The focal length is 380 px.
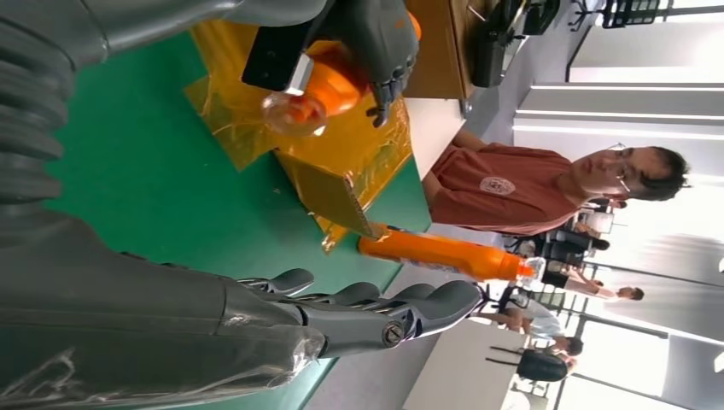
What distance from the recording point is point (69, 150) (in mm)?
282

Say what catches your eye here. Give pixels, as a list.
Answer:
- bottle (329, 85)

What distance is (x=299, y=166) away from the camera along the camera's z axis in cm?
42.7

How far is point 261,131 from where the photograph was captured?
409mm

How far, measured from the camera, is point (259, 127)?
406 mm
